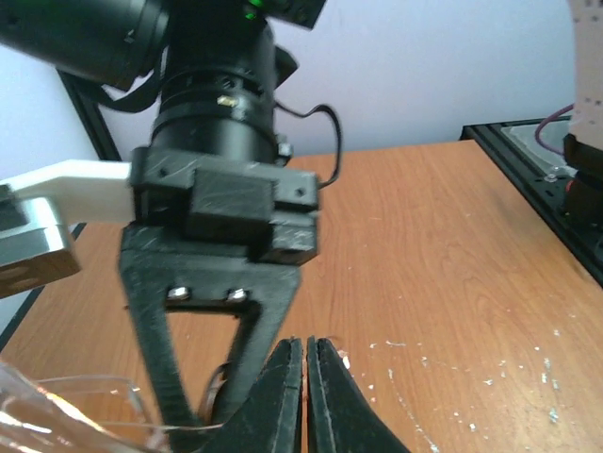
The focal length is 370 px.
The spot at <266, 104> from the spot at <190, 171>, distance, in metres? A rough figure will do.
0.07

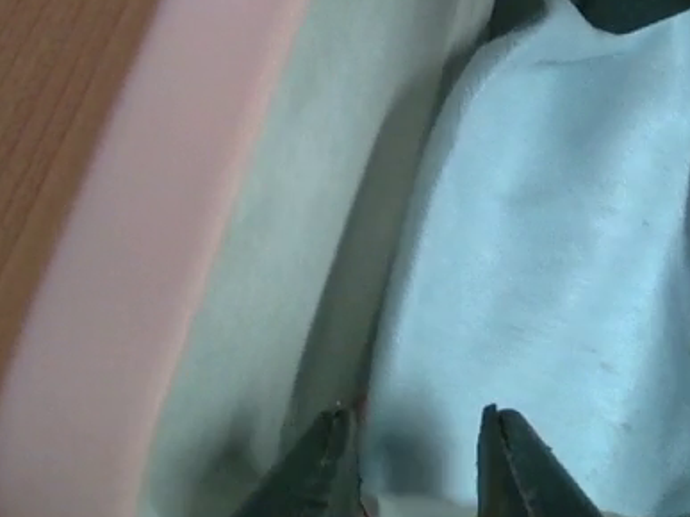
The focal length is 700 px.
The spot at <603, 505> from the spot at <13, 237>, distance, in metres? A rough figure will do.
0.12

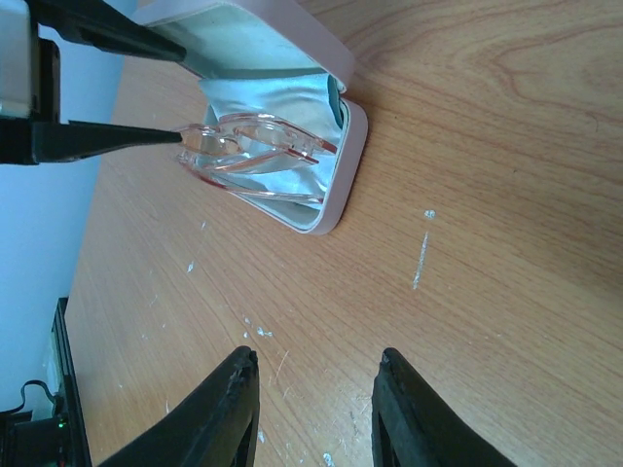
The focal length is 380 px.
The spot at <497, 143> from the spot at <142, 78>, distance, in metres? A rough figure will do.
0.50

